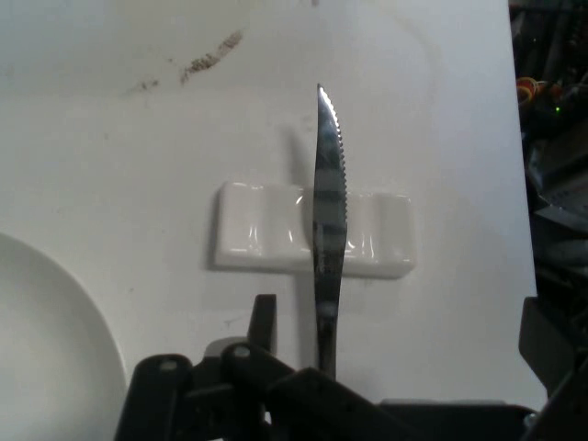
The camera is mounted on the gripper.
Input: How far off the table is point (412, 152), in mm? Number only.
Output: 0
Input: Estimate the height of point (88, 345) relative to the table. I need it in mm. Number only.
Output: 17
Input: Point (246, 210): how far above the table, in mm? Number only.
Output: 17
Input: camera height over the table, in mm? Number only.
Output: 287
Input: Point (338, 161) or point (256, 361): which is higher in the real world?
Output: point (256, 361)
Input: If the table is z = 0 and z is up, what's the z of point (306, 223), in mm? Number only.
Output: 18
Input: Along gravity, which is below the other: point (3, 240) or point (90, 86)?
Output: point (90, 86)
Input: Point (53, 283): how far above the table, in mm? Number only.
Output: 21
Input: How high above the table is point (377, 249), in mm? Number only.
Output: 18
